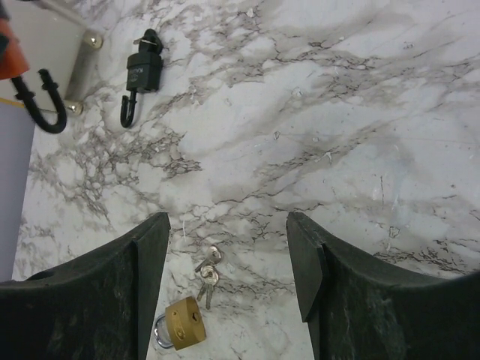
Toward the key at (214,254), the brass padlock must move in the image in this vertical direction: up.
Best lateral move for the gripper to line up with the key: left.
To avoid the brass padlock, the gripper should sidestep right.
